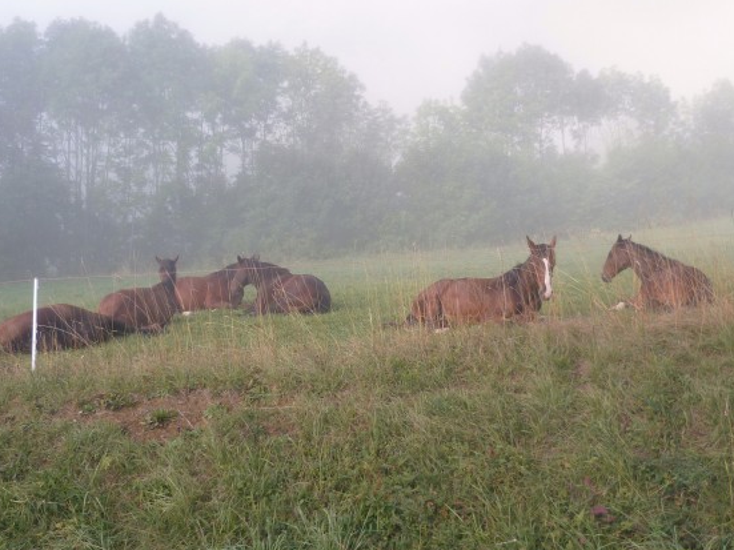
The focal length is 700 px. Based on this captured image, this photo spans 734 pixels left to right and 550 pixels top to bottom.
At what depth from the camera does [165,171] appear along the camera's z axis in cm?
3875

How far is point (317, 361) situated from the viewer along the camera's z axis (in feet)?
23.1

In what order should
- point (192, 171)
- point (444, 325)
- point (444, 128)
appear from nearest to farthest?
1. point (444, 325)
2. point (192, 171)
3. point (444, 128)

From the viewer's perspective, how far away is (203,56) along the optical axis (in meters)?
42.7

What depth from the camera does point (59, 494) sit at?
5135 millimetres

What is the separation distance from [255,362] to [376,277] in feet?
32.3

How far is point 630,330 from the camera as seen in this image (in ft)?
23.4

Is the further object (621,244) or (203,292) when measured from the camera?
(203,292)

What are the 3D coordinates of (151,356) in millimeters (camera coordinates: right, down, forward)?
(-2428, 909, 7773)

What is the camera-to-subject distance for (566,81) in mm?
49033

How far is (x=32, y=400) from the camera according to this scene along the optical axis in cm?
662

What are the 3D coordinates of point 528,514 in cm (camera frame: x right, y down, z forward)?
(102, 151, 456)

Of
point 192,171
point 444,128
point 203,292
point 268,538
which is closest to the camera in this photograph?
point 268,538

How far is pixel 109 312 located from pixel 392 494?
8.10 metres

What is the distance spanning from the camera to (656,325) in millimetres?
7208

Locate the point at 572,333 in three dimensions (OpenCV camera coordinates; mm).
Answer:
(2072, 585, 7200)

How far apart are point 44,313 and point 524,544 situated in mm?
7596

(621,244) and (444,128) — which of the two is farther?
(444,128)

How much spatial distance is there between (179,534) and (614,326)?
188 inches

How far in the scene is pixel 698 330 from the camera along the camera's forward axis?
697cm

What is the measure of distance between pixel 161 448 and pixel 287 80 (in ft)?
135

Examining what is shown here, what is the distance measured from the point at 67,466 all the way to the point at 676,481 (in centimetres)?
441

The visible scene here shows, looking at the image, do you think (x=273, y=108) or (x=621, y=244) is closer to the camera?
(x=621, y=244)
